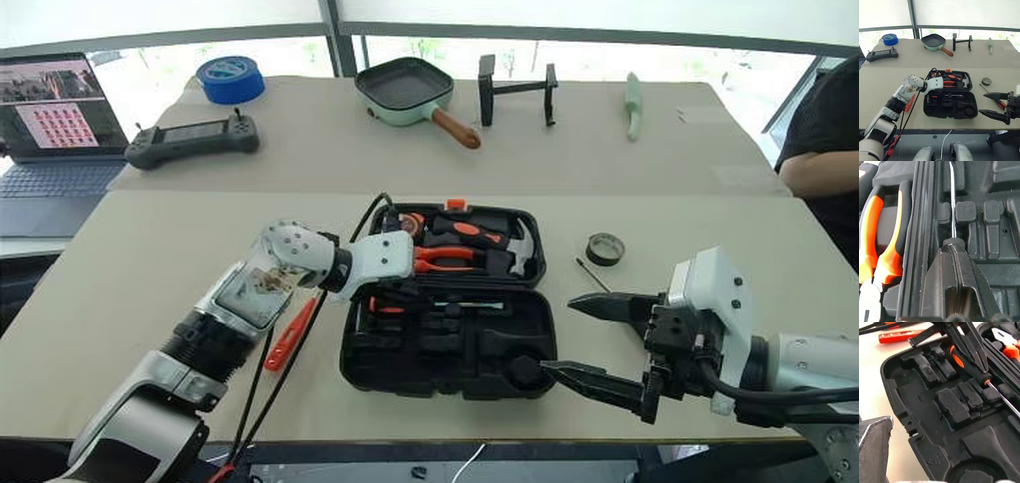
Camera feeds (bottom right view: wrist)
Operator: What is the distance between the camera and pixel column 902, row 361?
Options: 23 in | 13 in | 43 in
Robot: 13 in
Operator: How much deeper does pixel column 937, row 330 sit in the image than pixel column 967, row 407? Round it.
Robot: 2 in.
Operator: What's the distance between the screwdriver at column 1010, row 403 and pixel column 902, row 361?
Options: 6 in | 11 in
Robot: 6 in
